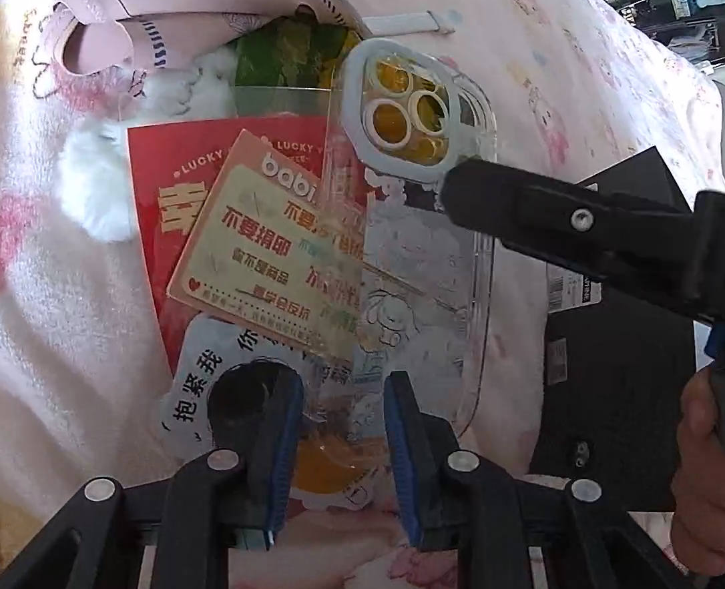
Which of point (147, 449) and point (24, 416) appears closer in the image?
point (24, 416)

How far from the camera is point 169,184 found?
0.097 meters

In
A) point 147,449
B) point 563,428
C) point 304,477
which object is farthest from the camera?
point 563,428

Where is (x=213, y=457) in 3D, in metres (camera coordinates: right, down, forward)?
(-0.030, 0.034, 0.076)

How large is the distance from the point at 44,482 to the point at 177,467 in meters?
0.042

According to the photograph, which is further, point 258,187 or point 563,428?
point 563,428

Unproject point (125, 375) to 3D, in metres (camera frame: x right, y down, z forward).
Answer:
(-0.068, 0.024, 0.103)

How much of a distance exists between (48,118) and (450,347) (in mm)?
158

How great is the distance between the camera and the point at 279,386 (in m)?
0.102

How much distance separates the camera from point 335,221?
124 mm

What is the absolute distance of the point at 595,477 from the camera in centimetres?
18.8

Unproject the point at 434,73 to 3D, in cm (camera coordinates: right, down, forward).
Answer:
(2.6, -7.6, 12.6)

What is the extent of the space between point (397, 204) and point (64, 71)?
12.6 centimetres

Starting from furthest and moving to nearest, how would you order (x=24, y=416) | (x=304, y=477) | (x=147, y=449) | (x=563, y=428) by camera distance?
(x=563, y=428) → (x=304, y=477) → (x=147, y=449) → (x=24, y=416)

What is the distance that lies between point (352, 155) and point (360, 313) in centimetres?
4.9

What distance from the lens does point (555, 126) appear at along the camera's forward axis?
0.318 meters

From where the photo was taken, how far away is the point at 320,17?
141mm

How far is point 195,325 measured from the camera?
104mm

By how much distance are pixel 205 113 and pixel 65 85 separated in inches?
2.24

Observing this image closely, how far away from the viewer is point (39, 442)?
0.081m

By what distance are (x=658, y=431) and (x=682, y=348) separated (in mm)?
46

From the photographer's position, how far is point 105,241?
0.104 m

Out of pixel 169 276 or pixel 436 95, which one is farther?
pixel 436 95
